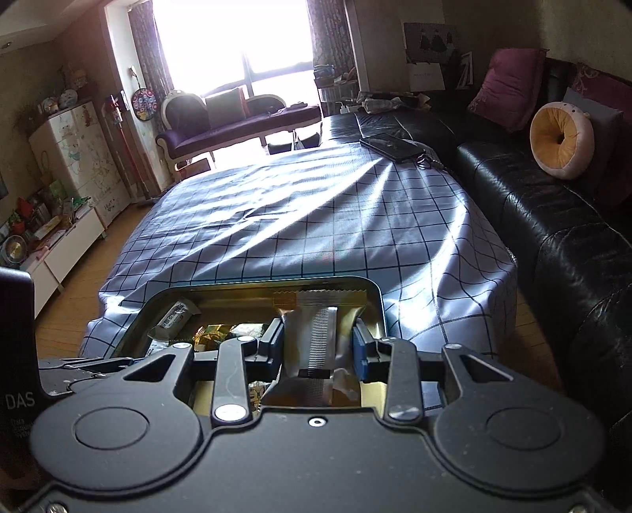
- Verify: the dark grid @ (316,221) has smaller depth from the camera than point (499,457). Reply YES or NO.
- NO
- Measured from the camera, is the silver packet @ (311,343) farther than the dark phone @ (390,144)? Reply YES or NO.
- NO
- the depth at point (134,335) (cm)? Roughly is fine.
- 32 centimeters or so.
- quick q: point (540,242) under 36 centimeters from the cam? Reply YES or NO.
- NO
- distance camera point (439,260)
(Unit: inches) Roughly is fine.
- I'd say 13 inches.
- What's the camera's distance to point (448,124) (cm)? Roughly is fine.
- About 148 centimeters.
